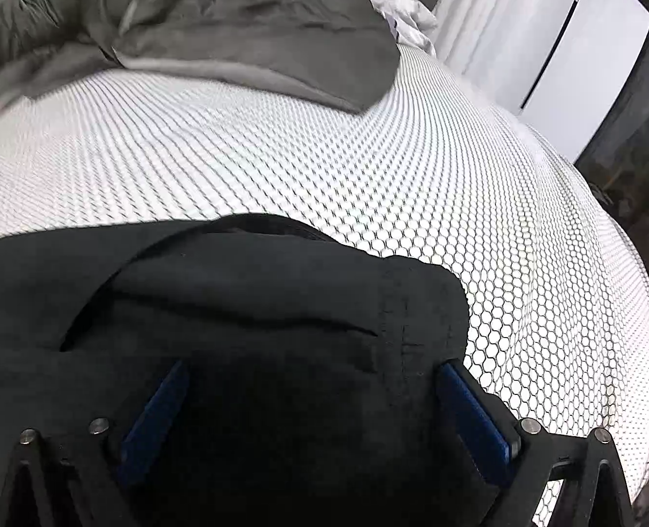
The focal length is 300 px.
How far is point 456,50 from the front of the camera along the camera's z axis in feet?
4.343

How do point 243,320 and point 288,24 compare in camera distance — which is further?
point 288,24

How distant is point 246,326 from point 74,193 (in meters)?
0.208

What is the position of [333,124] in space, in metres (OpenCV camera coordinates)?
(0.012, -0.156, 0.309)

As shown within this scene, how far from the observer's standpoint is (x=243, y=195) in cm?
21.7

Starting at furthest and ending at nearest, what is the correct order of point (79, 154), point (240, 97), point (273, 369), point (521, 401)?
point (240, 97) → point (79, 154) → point (521, 401) → point (273, 369)

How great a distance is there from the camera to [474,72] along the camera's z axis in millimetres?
1451

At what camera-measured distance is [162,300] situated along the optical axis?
0.128 meters

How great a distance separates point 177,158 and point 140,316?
0.165 metres

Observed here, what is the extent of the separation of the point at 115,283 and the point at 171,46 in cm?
44.0

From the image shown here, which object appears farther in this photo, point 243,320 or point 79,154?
point 79,154

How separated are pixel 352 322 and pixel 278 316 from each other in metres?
0.034

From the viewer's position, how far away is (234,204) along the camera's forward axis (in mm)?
210

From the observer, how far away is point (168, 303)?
0.421 ft

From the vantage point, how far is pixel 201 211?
200mm

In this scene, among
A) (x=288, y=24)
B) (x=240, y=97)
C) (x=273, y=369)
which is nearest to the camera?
(x=273, y=369)

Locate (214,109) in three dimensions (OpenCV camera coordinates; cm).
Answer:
(-12.2, -17.7, 29.2)

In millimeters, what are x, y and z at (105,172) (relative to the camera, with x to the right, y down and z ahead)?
(-194, -85, 205)

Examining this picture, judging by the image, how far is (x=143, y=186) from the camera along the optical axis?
203 mm

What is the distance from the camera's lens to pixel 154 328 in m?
0.122

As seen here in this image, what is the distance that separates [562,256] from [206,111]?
440 millimetres

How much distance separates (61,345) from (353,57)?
0.547m

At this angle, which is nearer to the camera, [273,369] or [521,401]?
[273,369]
